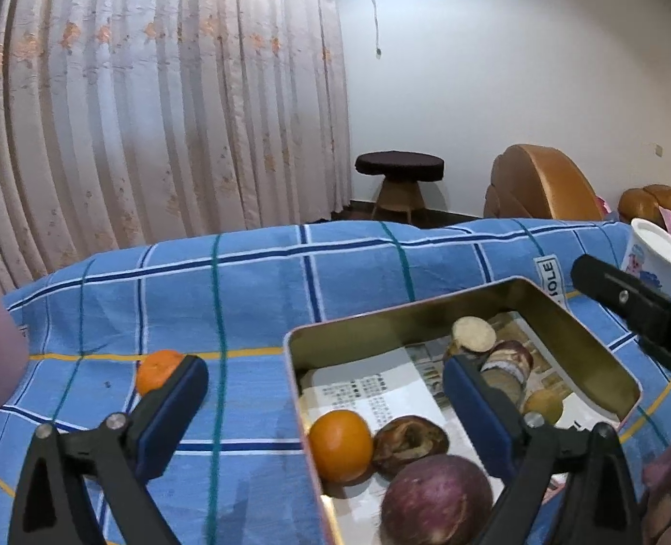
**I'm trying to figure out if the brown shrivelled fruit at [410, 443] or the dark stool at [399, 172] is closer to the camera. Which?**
That's the brown shrivelled fruit.

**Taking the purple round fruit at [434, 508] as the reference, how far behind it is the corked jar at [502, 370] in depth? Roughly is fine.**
by 3 in

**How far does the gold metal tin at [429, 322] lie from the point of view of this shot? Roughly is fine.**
About 8 in from the camera.

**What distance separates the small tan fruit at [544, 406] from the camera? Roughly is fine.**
Approximately 5 in.

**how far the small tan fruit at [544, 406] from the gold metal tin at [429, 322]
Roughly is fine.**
Somewhere around 4 in.

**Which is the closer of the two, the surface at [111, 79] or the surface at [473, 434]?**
It's the surface at [473, 434].

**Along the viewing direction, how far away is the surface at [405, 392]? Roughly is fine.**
The camera is 7 in from the surface at [405, 392].

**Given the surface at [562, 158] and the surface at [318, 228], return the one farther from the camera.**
It would be the surface at [562, 158].

